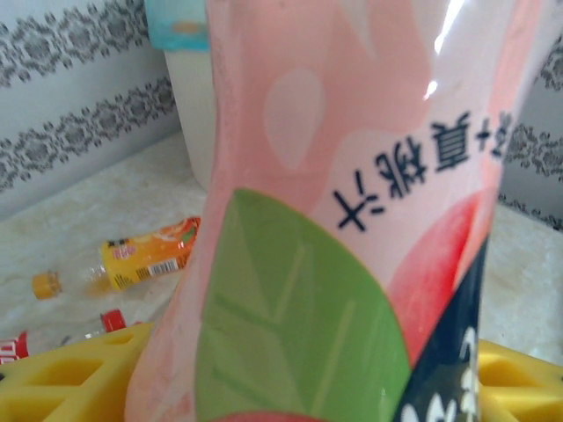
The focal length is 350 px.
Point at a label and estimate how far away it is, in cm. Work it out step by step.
Location: (134, 259)
Edges: (149, 233), (161, 274)
Span in the image = √((161 − 149)² + (274 − 233)²) = 43 px
True span ≈ 5.3 cm
Depth = focal length × true span / span in the image = 350 × 5.3 / 43 = 43.1 cm
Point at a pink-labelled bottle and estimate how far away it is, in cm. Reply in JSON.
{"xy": [38, 340], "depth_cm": 33.4}
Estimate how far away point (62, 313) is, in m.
0.407
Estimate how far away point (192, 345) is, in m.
0.059
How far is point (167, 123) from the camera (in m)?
0.679
